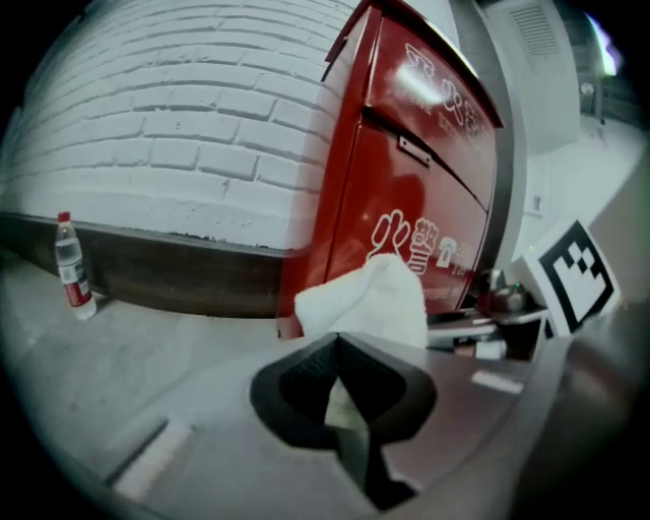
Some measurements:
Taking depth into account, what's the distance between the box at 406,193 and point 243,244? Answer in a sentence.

Taking depth into account, the box at 406,193 and point 243,244 are 28.5 cm apart.

